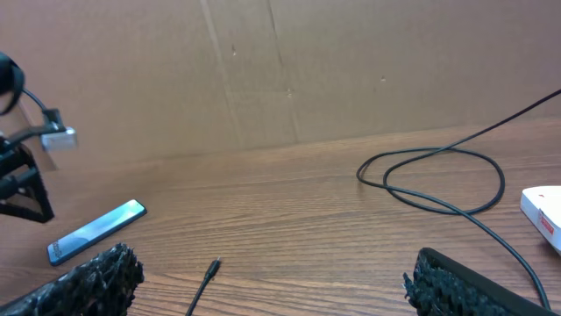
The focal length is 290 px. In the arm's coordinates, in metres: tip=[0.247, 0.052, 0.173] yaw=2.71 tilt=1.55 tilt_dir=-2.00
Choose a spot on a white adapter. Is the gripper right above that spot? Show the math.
White adapter: pixel (540, 201)
Going straight down, the gripper lands: below the picture
Gap right in the picture ≈ 0.239 m
Gap up in the picture ≈ 0.170 m
Picture right, in the arm's axes = (cos(yaw), sin(yaw)) = (cos(2.71), sin(2.71)) = (-0.908, 0.418)
Picture up, in the arm's axes = (-sin(yaw), cos(yaw)) = (-0.418, -0.908)
Move = gap right * picture right + gap up * picture up = 0.239 * (-0.908, 0.418) + 0.170 * (-0.418, -0.908) = (-0.288, -0.054) m
Target = tip + move = (0.247, 0.052) + (-0.288, -0.054) = (-0.041, -0.002) m
Distance to move = sqrt((-0.288)^2 + (-0.054)^2) = 0.293 m
Lined up (within 0.02 m)? 0.293 >= 0.02, so no
